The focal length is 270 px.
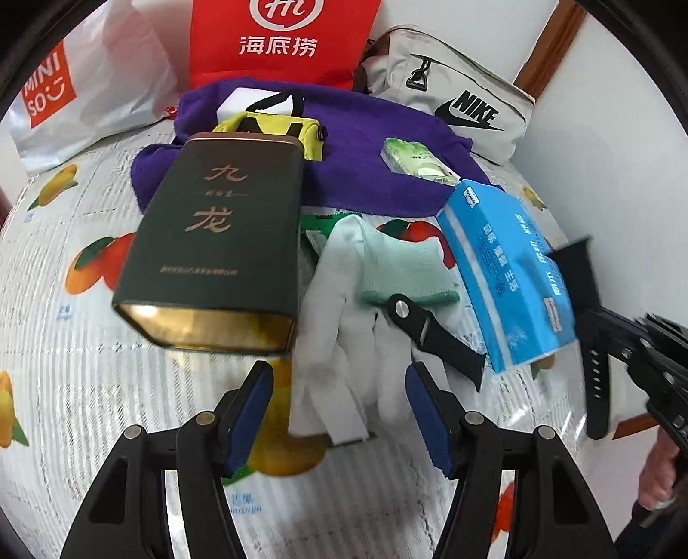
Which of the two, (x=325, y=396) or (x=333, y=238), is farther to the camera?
(x=333, y=238)

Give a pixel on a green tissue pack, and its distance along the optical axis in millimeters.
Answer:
(412, 158), 227 millimeters

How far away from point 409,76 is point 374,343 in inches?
15.43

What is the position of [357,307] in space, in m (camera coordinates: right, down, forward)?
(0.010, 0.005, 0.151)

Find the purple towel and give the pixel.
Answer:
[366, 163]

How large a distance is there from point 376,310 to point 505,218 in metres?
0.135

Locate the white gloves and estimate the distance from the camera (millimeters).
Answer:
(344, 326), 140 millimeters

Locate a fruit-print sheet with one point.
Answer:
(64,344)

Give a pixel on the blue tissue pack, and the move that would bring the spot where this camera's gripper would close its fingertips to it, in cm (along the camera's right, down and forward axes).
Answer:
(508,267), offset (11.9, -5.7, 2.8)

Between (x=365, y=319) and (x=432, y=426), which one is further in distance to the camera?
(x=365, y=319)

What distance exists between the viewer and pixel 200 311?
8.4 cm

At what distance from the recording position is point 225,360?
0.439ft

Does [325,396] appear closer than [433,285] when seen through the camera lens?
Yes

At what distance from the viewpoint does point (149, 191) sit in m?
0.142

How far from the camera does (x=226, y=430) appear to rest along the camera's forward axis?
2.72 inches

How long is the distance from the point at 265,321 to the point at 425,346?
0.336 ft

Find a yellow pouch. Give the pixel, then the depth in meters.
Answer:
(275, 128), 0.197 meters

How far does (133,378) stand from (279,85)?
352mm

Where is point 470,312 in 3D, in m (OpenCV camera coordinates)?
(0.106, 0.011, 0.196)

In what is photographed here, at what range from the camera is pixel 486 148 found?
1.200 ft

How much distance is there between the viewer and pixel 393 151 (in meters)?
0.236

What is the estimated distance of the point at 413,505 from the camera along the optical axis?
0.381 feet

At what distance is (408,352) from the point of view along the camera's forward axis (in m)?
0.149
